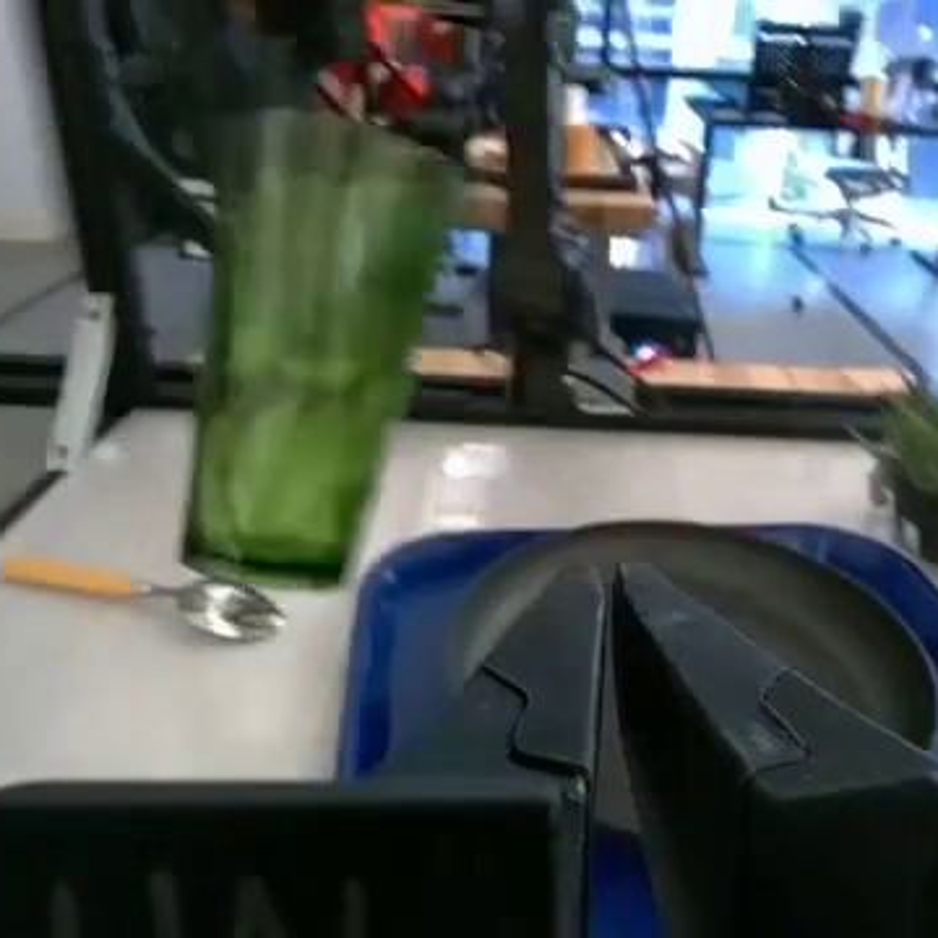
Question: which way in the cam pic up or down so the jaws face the spoon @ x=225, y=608
Answer: down

Question: Would you need to slide right to line up with the spoon? Reply YES or NO.
Answer: NO

Question: How far should I advance the hand so its fingertips are level with the spoon, in centimetres? Just the number.
Answer: 33.4

